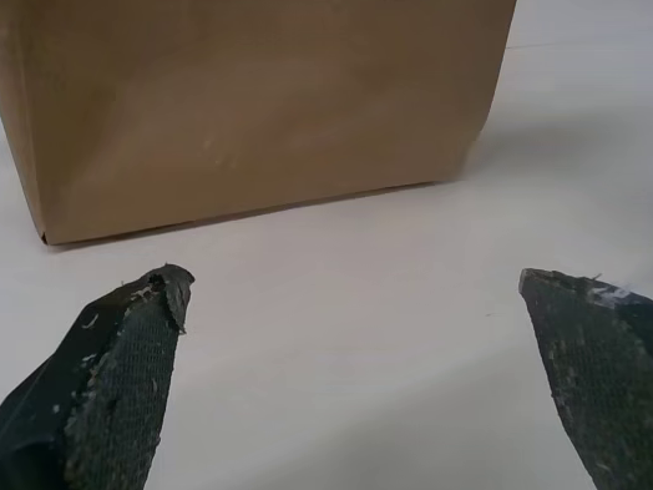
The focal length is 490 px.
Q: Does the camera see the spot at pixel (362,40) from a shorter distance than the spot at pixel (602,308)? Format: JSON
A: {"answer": false}
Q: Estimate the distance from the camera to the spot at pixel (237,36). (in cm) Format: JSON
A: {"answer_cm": 17.7}
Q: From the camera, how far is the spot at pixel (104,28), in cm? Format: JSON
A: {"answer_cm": 15.6}
